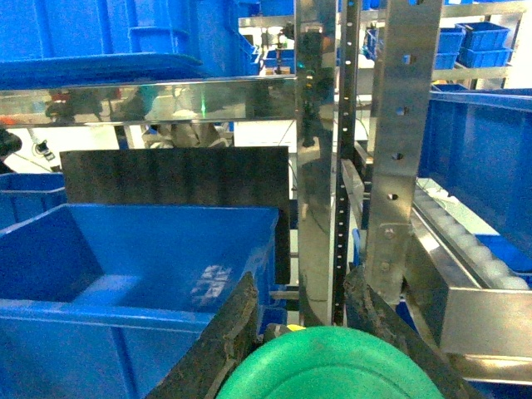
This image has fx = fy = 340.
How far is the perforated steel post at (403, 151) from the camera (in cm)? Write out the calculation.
Real size ≈ 4.8 cm
Edge pixels: (374, 148), (420, 154)
Apparent size = √((420 - 374)² + (154 - 148)²) = 46 px
Depth = focal length · real size / apparent size = 340 · 4.8 / 46 = 35.5 cm
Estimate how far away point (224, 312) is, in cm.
7.5
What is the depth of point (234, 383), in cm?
6.7
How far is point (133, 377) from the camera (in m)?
0.375
